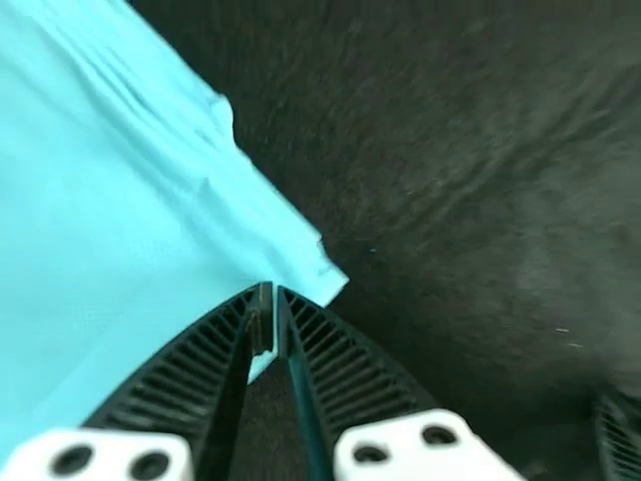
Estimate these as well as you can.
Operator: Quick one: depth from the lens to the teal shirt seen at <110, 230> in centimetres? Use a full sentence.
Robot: The distance from the camera to the teal shirt seen at <110, 230> is 16.9 centimeters.
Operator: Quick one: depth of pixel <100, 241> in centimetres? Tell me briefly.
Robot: The distance from the camera to pixel <100, 241> is 16.9 centimeters.
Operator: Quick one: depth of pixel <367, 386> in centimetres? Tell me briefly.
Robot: The distance from the camera to pixel <367, 386> is 9.0 centimeters.
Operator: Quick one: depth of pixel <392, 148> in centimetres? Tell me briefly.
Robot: The distance from the camera to pixel <392, 148> is 16.3 centimeters.
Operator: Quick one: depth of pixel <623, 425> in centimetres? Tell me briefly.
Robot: The distance from the camera to pixel <623, 425> is 15.9 centimeters.
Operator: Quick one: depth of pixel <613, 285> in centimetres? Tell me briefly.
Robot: The distance from the camera to pixel <613, 285> is 16.2 centimeters.
